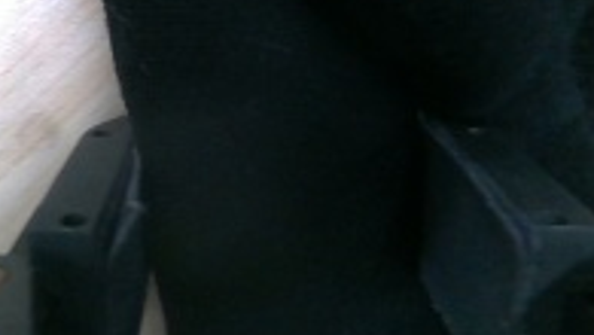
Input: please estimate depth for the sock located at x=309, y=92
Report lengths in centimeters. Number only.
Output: 9.0
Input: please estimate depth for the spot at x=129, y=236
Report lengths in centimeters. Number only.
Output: 7.6
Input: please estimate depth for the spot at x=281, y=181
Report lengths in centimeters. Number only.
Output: 9.3
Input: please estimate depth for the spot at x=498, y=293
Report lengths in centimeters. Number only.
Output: 7.5
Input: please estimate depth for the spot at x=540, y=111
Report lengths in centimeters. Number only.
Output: 9.4
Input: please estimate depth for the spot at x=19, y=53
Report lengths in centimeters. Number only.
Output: 9.5
